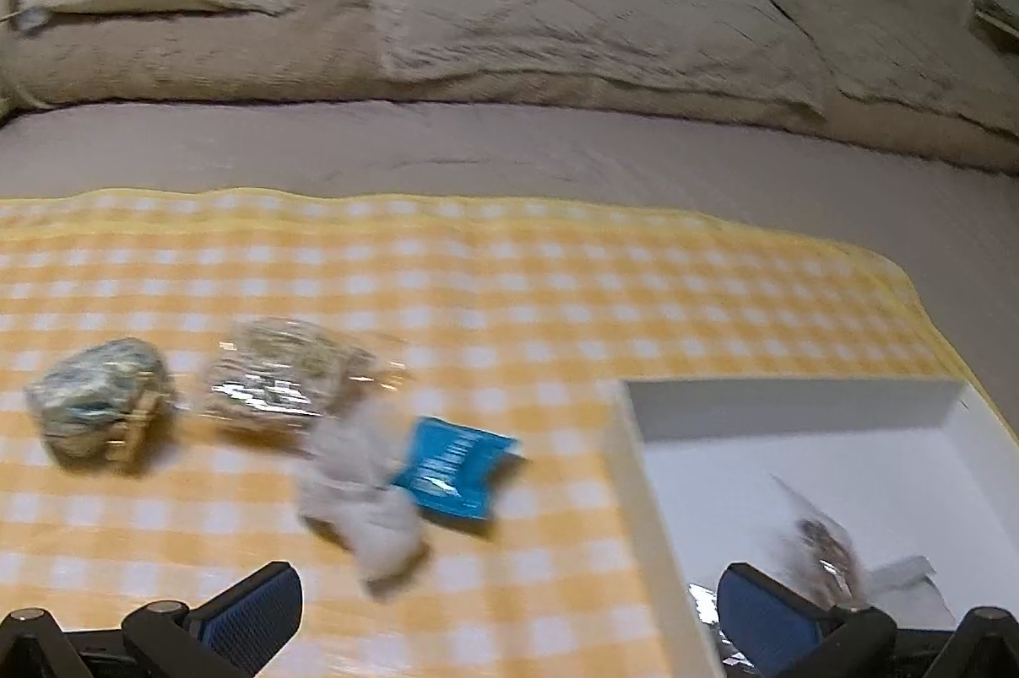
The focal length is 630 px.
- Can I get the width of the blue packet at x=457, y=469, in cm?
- 4.9 cm
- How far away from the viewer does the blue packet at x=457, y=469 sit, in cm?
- 32.0 cm
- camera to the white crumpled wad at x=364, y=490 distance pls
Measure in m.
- 0.284 m
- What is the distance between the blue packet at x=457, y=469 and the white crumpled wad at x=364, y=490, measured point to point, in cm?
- 5.4 cm
